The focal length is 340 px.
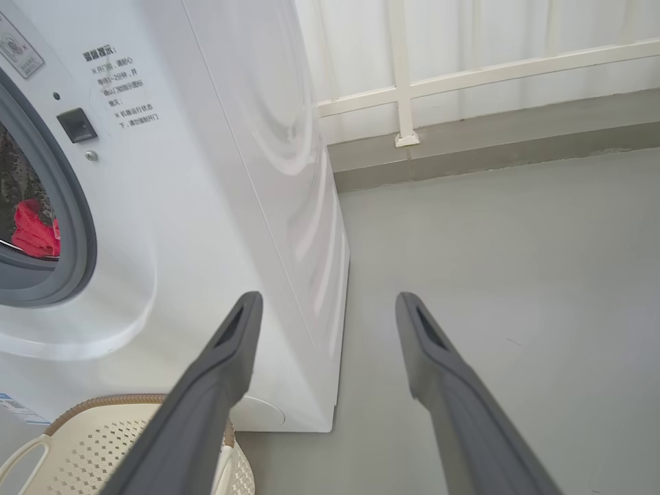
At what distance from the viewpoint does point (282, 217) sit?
34.3 centimetres

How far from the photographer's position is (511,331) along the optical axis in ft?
1.736

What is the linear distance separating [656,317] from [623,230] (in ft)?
0.692

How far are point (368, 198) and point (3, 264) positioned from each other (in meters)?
0.765

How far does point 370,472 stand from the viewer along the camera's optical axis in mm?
415

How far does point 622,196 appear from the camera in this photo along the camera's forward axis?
27.87 inches

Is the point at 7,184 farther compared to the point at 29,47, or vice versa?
the point at 7,184

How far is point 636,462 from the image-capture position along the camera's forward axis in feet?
1.196

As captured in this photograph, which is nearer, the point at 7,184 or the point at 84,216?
the point at 84,216

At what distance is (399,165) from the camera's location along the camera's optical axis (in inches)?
36.84

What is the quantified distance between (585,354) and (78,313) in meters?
0.648

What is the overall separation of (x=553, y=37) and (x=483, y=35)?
0.170 meters

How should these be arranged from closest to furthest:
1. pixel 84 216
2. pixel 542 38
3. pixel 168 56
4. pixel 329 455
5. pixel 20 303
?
pixel 168 56 → pixel 84 216 → pixel 20 303 → pixel 329 455 → pixel 542 38

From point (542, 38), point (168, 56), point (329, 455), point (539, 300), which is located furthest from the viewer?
point (542, 38)

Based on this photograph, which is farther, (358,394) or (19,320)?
(358,394)

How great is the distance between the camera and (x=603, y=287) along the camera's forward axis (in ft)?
1.813

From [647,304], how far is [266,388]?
565mm

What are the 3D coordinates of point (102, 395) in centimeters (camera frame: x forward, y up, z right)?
(43.8, -20.0, -30.7)

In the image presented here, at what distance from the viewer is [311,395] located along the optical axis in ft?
1.260

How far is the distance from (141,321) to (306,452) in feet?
0.917

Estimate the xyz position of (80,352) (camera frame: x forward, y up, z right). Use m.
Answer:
(0.386, -0.125, -0.297)

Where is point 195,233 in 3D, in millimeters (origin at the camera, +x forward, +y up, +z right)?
(252, 10, -102)

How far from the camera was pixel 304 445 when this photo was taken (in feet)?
1.504
